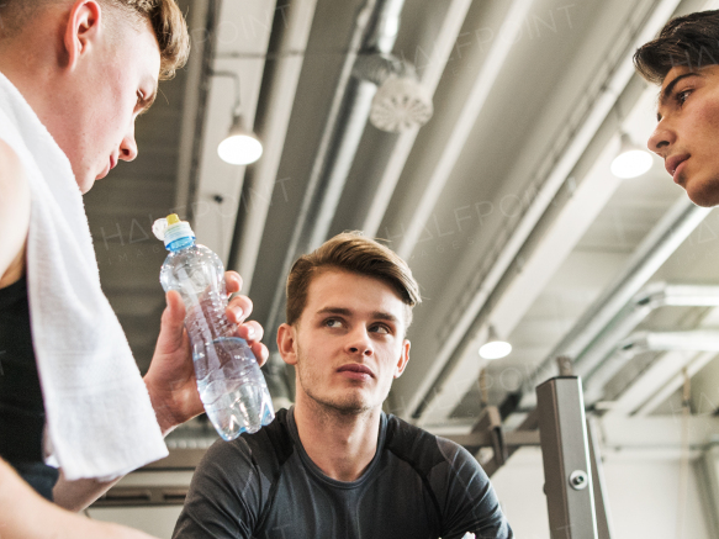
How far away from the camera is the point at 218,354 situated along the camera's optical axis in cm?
148

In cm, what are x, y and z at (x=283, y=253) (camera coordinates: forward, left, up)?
(647, 52, 10)

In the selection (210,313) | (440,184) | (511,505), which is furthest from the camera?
(511,505)

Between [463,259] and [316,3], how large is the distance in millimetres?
2997

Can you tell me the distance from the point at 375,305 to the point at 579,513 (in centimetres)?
94

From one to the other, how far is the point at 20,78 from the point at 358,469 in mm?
1093

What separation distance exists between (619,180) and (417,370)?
361cm

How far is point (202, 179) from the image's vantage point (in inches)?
204

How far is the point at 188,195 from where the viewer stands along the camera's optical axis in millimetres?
5534

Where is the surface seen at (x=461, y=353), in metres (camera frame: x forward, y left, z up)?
(7.38, -0.80, -0.66)

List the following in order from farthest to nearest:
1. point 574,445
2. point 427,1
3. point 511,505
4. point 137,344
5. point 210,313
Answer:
point 511,505, point 137,344, point 427,1, point 574,445, point 210,313

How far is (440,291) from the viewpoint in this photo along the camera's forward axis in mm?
7430

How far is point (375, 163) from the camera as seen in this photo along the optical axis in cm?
558

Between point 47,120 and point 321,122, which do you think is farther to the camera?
point 321,122

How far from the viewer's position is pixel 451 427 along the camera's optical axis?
30.7 feet

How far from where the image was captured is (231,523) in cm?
167

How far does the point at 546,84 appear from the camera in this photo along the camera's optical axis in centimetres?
526

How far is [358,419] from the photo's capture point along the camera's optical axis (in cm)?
187

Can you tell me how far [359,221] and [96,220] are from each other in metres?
1.67

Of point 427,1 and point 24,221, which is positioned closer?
point 24,221

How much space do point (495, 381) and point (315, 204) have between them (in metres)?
4.01

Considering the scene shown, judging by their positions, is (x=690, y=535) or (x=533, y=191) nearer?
(x=533, y=191)

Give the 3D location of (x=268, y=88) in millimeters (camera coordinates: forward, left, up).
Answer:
(4731, 447, 886)
